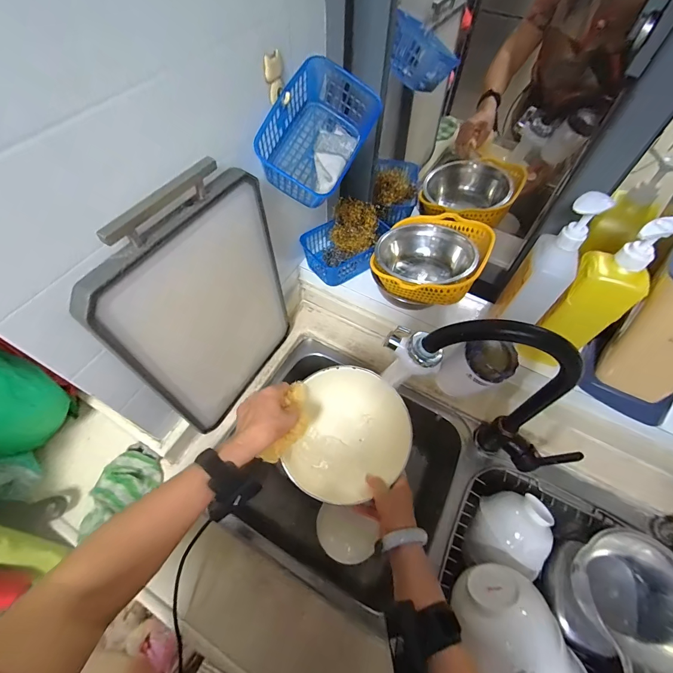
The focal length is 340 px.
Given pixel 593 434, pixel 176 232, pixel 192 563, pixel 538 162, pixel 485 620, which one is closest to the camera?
pixel 176 232

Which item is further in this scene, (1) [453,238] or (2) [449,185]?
(2) [449,185]

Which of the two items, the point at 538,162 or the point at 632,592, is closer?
the point at 632,592

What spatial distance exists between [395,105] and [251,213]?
575mm

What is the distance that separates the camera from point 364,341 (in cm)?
72.3

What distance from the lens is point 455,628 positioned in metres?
0.37

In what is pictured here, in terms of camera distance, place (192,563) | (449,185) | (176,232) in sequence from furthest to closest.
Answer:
(449,185) > (192,563) > (176,232)

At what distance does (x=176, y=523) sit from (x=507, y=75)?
134.3 cm

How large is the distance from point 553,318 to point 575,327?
1.31 inches

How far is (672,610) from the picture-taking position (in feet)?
1.58

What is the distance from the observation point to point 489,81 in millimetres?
1006

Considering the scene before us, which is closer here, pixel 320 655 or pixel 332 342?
pixel 320 655

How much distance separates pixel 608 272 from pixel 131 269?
0.57 m

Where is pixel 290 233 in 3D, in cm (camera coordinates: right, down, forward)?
(-9.5, -21.2, 69.4)

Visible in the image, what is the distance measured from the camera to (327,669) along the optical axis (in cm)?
44.8

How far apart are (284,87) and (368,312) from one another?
16.14 inches

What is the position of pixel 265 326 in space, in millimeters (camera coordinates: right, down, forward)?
(-132, -19, 623)

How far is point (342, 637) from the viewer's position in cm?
46.0

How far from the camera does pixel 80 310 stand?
0.32 meters

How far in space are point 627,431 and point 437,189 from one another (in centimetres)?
57.8

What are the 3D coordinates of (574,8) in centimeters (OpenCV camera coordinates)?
(62.6, -86.1, 88.8)

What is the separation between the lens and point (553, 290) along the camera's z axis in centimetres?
49.2

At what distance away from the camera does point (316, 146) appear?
0.50 m
